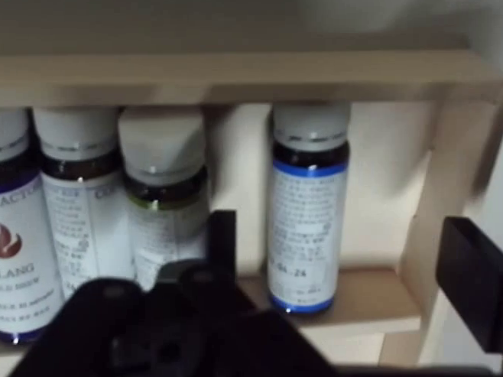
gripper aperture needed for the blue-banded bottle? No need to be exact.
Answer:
0.02 m
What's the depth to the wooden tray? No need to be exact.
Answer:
0.15 m
